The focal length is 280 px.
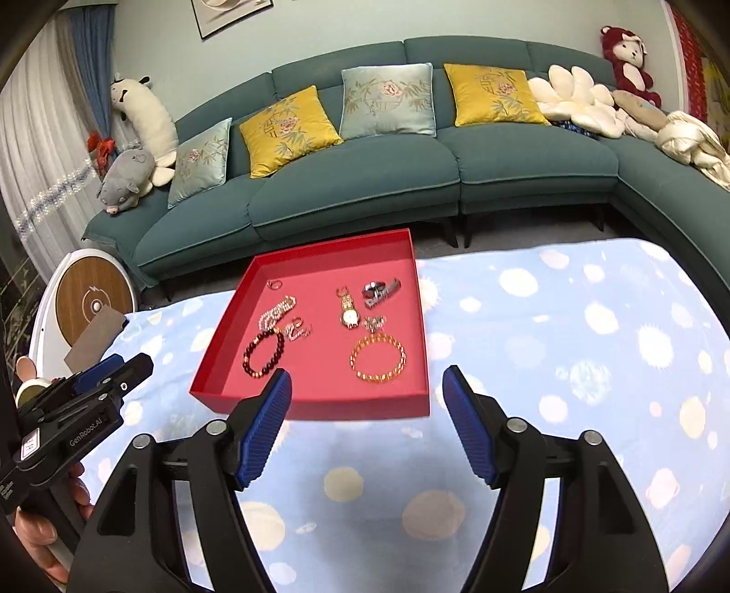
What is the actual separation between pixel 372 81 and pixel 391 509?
1.338 m

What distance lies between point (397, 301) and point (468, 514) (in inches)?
9.80

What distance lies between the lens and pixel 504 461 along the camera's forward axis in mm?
61

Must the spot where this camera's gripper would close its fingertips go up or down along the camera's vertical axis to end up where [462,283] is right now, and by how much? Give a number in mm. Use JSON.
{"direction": "up", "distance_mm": 52}

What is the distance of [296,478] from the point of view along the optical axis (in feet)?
0.677

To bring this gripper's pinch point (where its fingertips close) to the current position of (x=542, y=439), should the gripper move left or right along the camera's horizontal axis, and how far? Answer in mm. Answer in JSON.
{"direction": "right", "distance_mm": 52}

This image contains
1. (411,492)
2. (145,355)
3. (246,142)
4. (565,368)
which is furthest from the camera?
(246,142)

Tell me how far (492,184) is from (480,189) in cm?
4.4

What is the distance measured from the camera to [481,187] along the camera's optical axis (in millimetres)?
772

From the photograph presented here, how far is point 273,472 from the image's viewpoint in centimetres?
21.3

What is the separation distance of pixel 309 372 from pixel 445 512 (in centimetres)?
19.6

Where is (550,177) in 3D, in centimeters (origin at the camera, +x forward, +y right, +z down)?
(70.4, 59.6, -38.4)

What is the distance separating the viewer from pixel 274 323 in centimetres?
35.6

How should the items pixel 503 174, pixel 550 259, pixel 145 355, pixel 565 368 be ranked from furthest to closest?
pixel 503 174 → pixel 550 259 → pixel 565 368 → pixel 145 355

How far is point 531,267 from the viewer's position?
32.7 cm

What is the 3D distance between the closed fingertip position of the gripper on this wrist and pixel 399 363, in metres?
0.148

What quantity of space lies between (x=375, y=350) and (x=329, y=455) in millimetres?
121

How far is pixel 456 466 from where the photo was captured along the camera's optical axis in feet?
0.613

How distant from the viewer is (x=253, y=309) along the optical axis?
1.276ft

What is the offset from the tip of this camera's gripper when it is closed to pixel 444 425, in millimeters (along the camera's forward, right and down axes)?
(88, 66, 75)

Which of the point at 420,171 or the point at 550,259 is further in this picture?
the point at 420,171

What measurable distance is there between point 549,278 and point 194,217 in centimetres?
115.1

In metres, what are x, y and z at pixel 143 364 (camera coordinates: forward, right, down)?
(0.152, -0.160, 0.050)

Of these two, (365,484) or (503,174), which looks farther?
(503,174)

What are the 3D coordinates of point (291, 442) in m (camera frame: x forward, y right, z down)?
(0.234, -0.070, 0.138)

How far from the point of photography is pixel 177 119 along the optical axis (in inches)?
48.92

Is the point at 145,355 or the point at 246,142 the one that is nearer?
the point at 145,355
